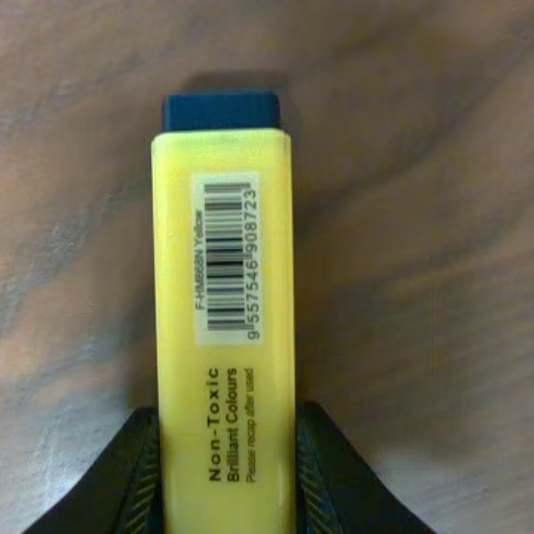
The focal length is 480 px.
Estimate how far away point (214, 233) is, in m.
0.078
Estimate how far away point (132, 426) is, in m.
0.082
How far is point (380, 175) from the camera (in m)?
0.095
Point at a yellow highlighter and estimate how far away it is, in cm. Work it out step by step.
Location: (221, 193)
Edge pixels: (158, 314), (293, 312)
Span in pixels = sqrt((293 - 158)^2 + (314 - 312)^2) = 135 px
True span ≈ 2.2 cm
Distance = focal length * true span / span in pixels = 480 * 2.2 / 135 = 7.8 cm
